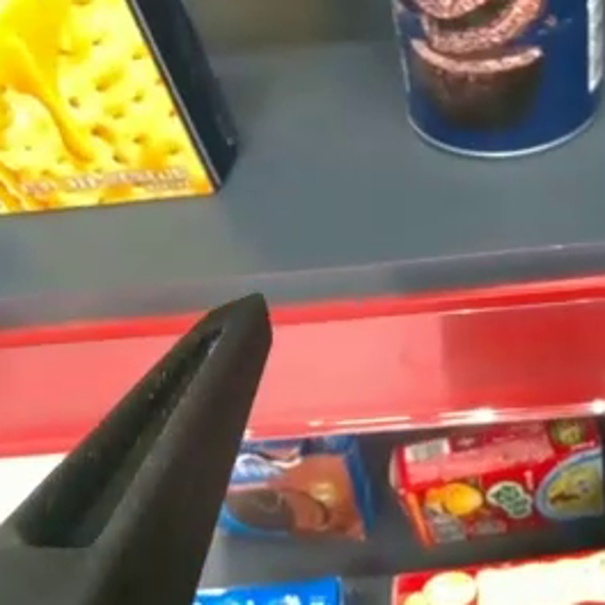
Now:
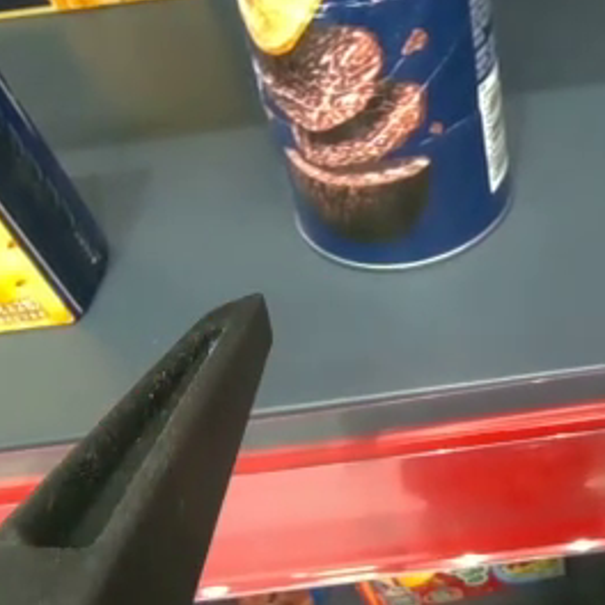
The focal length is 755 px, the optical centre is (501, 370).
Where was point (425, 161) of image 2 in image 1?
[538, 52]
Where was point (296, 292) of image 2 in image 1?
[411, 173]
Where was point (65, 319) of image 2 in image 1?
[205, 189]
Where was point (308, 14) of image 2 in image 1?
out of view
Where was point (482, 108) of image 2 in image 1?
[589, 8]
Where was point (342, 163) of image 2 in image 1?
[466, 50]
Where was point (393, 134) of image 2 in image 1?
[514, 22]
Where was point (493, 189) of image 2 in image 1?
[591, 89]
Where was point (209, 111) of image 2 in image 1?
[321, 26]
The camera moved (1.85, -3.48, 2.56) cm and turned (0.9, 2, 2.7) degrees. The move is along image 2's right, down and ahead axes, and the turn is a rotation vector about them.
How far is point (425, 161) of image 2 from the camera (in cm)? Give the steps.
In image 1: (538, 52)
Lens distortion: small
Corrected for the turn = (538, 52) rotated by (-0.9, -2, -2.7) degrees = (497, 65)
Parallax in y = 65 - 161 = -96 px
Pixels from centre = 65 - 370 = -305 px
Depth = (focal length · move down - pixels from centre · move ahead) / parallax = (755 · (-3.48) - (-305) · 2.56) / (-96) = (-2627.4 - (-780.8)) / (-96) = -1846.6 / (-96) = 19.2 cm
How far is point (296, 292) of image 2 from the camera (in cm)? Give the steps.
In image 1: (411, 173)
Lens distortion: small
Corrected for the turn = (411, 173) rotated by (-0.9, -2, -2.7) degrees = (376, 190)
Parallax in y = 190 - 292 = -102 px
Pixels from centre = 190 - 370 = -180 px
Depth = (focal length · move down - pixels from centre · move ahead) / parallax = (755 · (-3.48) - (-180) · 2.56) / (-102) = (-2627.4 - (-460.8)) / (-102) = -2166.6 / (-102) = 21.2 cm
